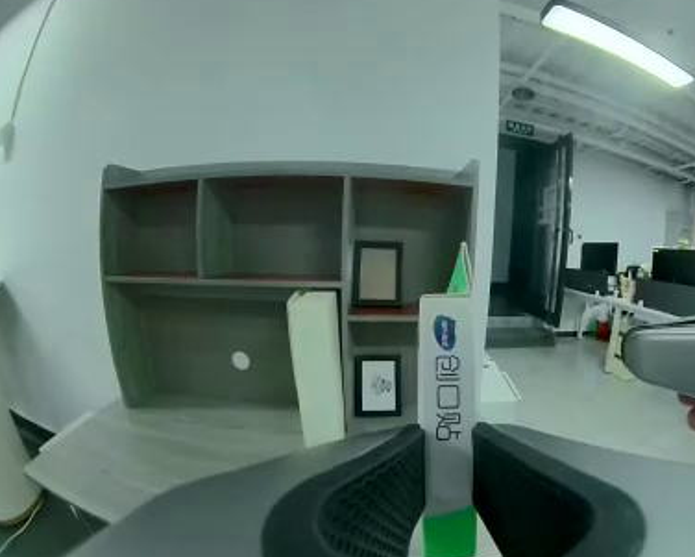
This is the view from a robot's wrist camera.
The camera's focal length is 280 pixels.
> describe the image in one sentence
A gripper holds a slim white and green box with printed characters in front of a grey desk with a shelf unit holding two black picture frames, with an office area visible to the right.
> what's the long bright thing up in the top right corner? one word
Light
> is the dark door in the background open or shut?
Open
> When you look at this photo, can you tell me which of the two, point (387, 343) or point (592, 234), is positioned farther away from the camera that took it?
point (592, 234)
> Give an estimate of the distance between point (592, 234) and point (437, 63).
355 centimeters
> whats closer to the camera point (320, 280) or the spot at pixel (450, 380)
the spot at pixel (450, 380)
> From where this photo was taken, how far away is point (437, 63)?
58 centimeters
